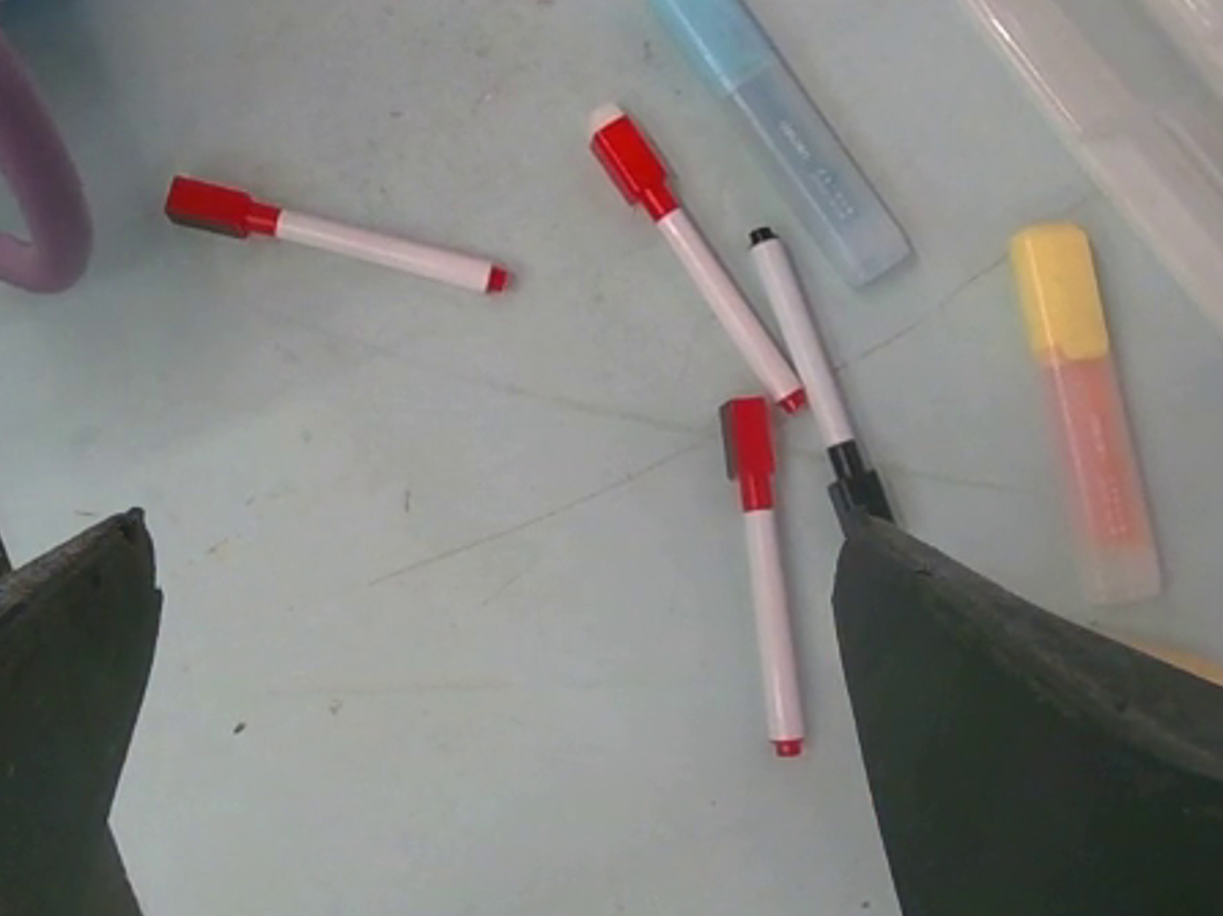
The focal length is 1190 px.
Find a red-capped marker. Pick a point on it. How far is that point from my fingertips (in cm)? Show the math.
Where the fingertips would meet: at (493, 541), depth ≈ 14.9 cm
Red-capped marker: at (209, 207), depth ≈ 35.7 cm
Ahead = object depth − fingertip depth = 35.7 − 14.9 = 20.8 cm
Right of the fingertips ≈ -8.8 cm
Down from the fingertips ≈ -7.7 cm
Straight-line distance = √(ahead² + right² + down²) = √(20.8² + (-8.8)² + (-7.7)²) = 23.9 cm
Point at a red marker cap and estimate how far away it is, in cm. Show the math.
Location: (621, 146)
Opposite edges: (597, 110), (667, 215)
Span in pixels = √((667 − 597)² + (215 − 110)²) = 126 px
Real span ≈ 4.0 cm
Depth = focal length × real span ÷ span in pixels = 1190 × 4.0 ÷ 126 = 37.8 cm
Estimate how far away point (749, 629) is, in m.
0.354
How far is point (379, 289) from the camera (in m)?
0.367
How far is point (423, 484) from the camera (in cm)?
35.7
